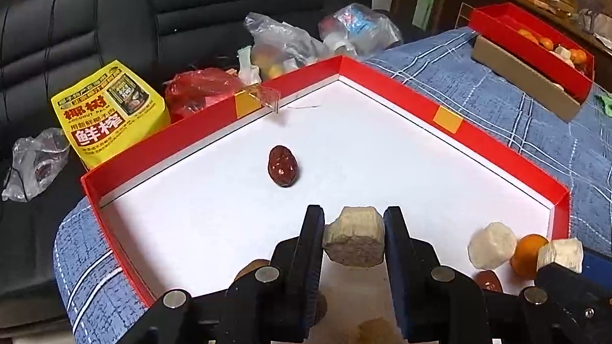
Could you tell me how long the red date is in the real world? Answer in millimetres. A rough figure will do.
Roughly 28 mm.
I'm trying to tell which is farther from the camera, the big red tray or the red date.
That's the big red tray.
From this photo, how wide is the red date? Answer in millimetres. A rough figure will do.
That'd be about 20 mm.
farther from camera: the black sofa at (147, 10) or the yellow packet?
The black sofa.
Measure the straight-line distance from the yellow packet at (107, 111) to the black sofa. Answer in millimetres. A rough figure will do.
I'd say 388 mm.
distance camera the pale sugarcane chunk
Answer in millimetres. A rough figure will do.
Looks like 107 mm.
